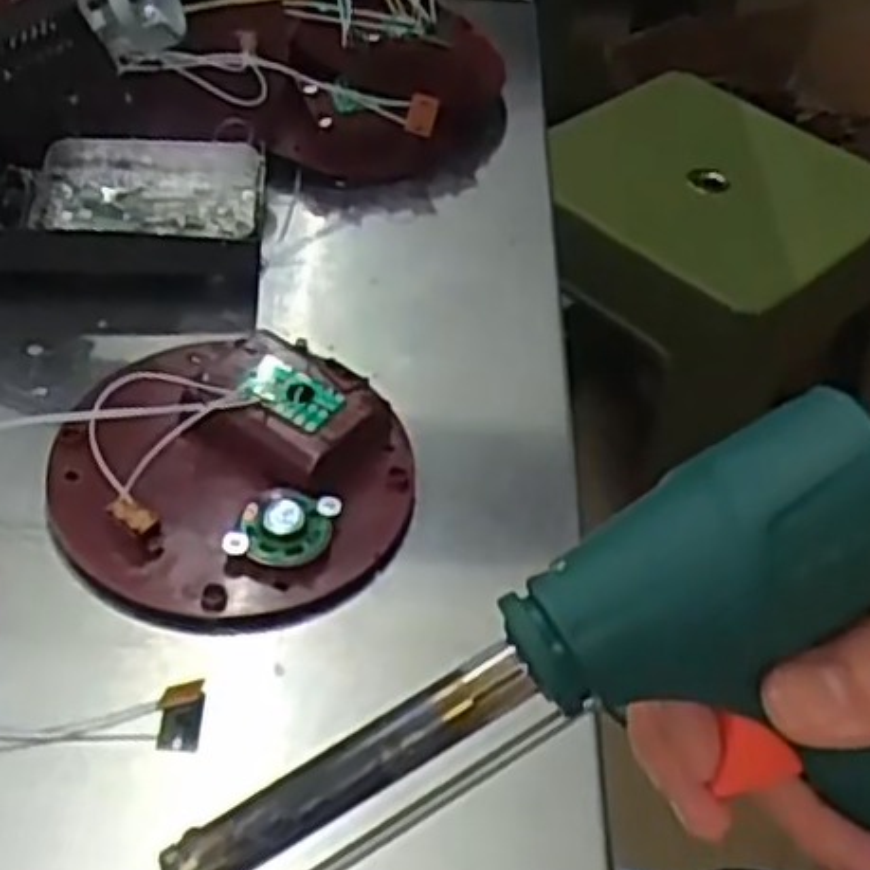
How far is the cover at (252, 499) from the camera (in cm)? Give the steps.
Opposite edges: (46, 480), (414, 480)
True span ≈ 12.3 cm
Span in the image = 414 − 46 = 368 px
Focal length ≈ 1210 px
Depth = focal length × true span ÷ span in the image = 1210 × 12.3 ÷ 368 = 40.4 cm
